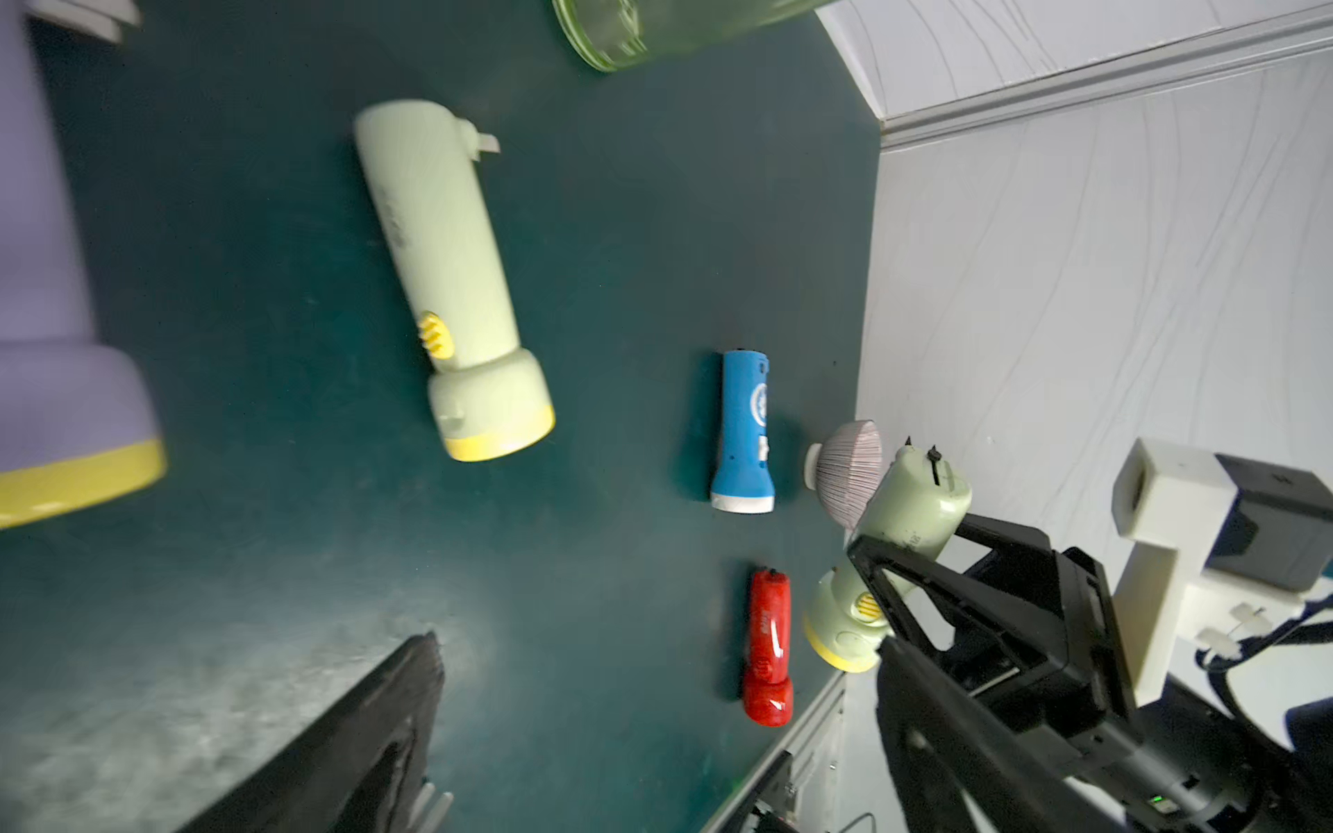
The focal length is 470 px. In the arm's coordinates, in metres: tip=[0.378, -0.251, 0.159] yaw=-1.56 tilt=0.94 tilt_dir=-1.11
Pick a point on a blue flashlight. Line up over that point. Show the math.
Blue flashlight: at (743, 481)
Where the gripper would land: (375, 509)
Offset right in the picture ≈ 0.229 m
Offset up in the picture ≈ -0.030 m (measured in the arm's xy plane; from this camera angle, the point appears above the landing spot)
Picture right, in the arm's axes = (cos(yaw), sin(yaw)) = (cos(-1.56), sin(-1.56)) = (0.011, -1.000)
Picture up, in the arm's axes = (-sin(yaw), cos(yaw)) = (1.000, 0.011)
Move = offset right × picture right + offset up × picture up = 0.229 × (0.011, -1.000) + (-0.030) × (1.000, 0.011) = (-0.027, -0.229) m
Goal = tip + move = (0.378, -0.251) + (-0.027, -0.229) = (0.351, -0.480) m
Length of the move = √((-0.027)² + (-0.229)²) = 0.231 m
Lined up to begin with (within 0.02 m)? 0.231 ≥ 0.02, so no
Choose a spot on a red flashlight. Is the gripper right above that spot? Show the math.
Red flashlight: at (766, 686)
Where the gripper would land: (375, 509)
Offset right in the picture ≈ 0.299 m
Offset up in the picture ≈ -0.227 m
Picture right, in the arm's axes = (cos(yaw), sin(yaw)) = (cos(-1.56), sin(-1.56)) = (0.011, -1.000)
Picture up, in the arm's axes = (-sin(yaw), cos(yaw)) = (1.000, 0.011)
Move = offset right × picture right + offset up × picture up = 0.299 × (0.011, -1.000) + (-0.227) × (1.000, 0.011) = (-0.224, -0.301) m
Goal = tip + move = (0.378, -0.251) + (-0.224, -0.301) = (0.154, -0.552) m
Length of the move = √((-0.224)² + (-0.301)²) = 0.375 m
Lined up (within 0.02 m)? 0.375 ≥ 0.02, so no
